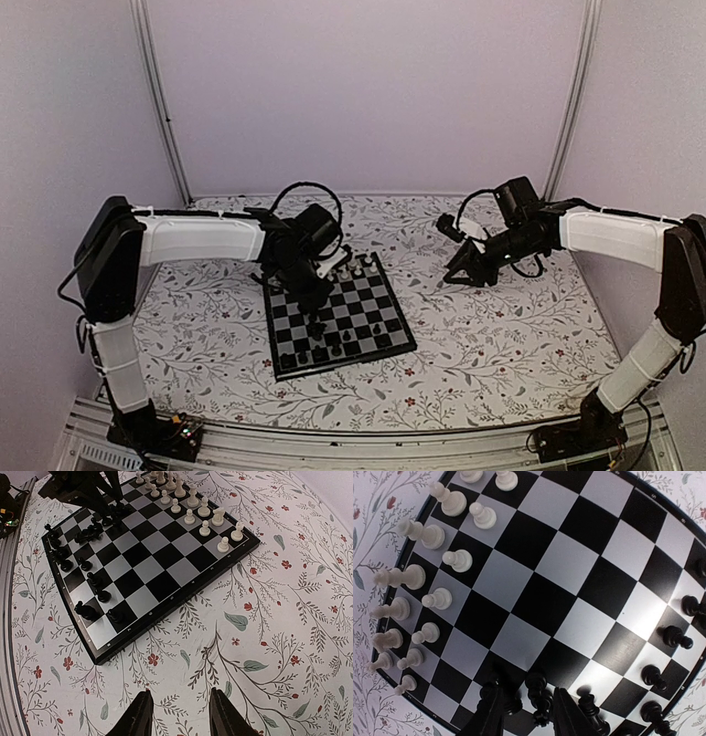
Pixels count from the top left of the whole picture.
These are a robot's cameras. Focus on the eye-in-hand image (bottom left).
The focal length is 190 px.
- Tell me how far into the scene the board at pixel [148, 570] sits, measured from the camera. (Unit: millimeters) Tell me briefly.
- The board at pixel [148, 570] appears at a camera distance of 242 mm.
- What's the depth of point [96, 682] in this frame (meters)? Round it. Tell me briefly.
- The distance between the lens and point [96, 682] is 0.21 m.
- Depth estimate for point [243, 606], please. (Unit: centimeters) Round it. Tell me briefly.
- The distance between the lens and point [243, 606] is 24 cm.
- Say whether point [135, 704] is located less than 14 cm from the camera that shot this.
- yes
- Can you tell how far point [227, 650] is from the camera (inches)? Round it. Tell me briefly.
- From the lens, point [227, 650] is about 9 in away.
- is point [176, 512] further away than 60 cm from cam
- no
